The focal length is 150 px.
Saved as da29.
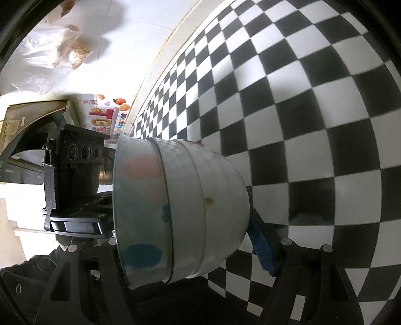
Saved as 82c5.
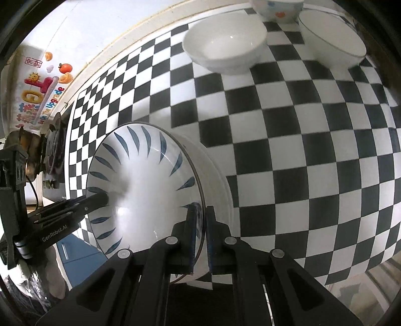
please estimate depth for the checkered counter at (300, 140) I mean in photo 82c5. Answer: 16.3cm.
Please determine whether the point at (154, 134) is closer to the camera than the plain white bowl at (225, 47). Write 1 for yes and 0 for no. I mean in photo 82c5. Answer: 1
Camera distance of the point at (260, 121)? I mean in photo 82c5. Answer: 18.3cm from the camera.
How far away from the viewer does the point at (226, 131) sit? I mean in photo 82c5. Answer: Roughly 19.9cm from the viewpoint.
